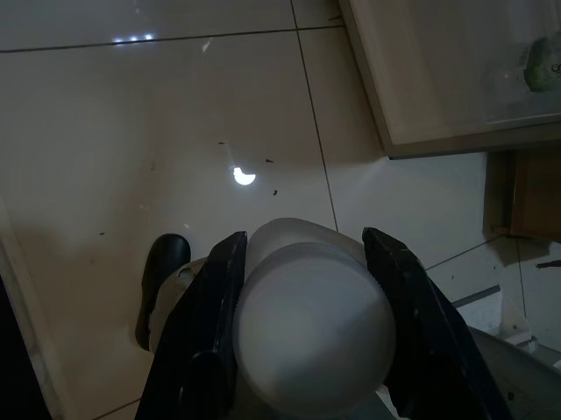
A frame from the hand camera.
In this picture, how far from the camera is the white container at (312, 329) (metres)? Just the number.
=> 0.074
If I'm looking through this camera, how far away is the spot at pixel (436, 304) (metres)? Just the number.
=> 0.072
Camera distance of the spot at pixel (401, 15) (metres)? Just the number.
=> 0.612
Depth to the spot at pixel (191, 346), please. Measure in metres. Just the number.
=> 0.065
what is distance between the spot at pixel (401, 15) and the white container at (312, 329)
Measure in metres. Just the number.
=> 0.677
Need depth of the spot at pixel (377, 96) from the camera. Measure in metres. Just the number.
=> 0.738
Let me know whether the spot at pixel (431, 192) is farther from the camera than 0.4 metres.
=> Yes.
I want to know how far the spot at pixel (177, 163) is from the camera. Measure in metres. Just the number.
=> 0.621
